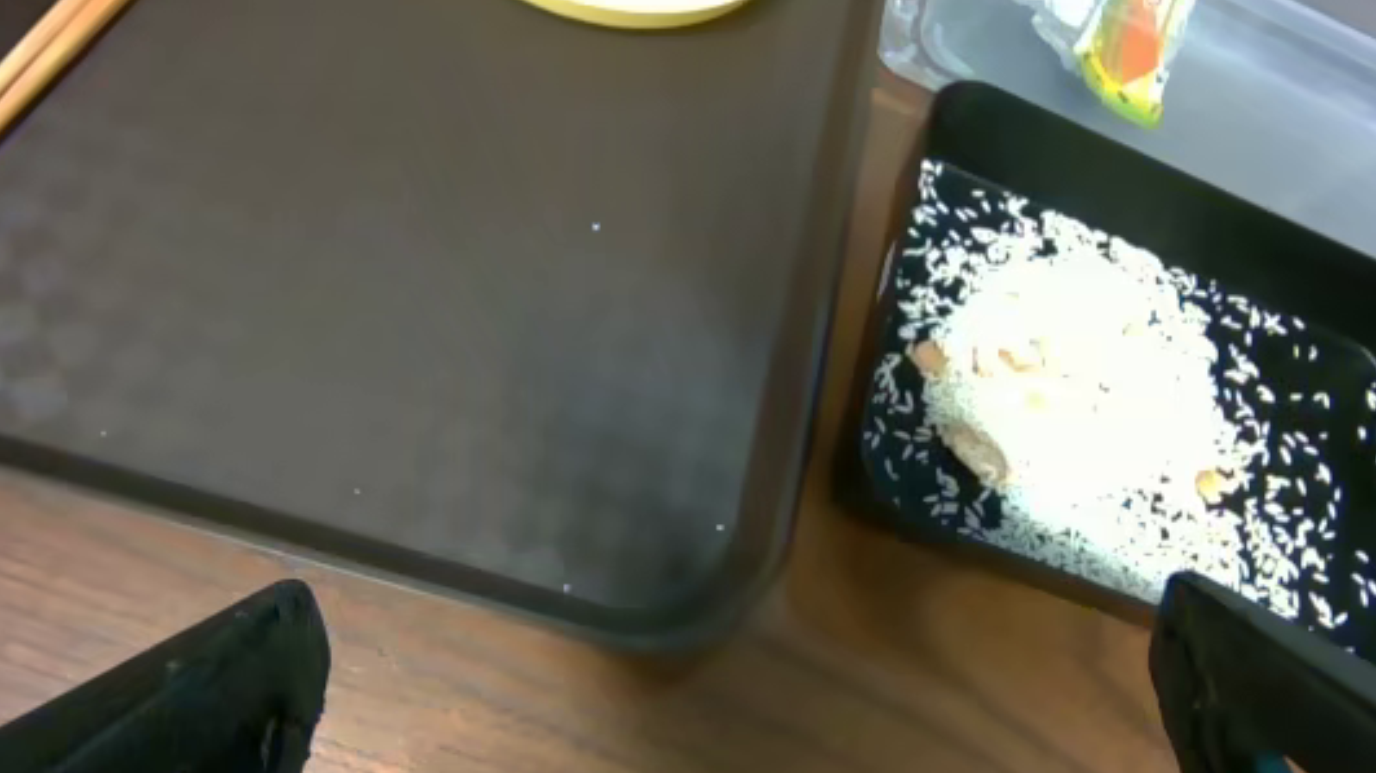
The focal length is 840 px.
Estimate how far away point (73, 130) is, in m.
0.272
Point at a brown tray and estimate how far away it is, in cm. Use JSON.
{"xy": [420, 347], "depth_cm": 27.4}
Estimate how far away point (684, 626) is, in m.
0.260
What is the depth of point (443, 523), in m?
0.255
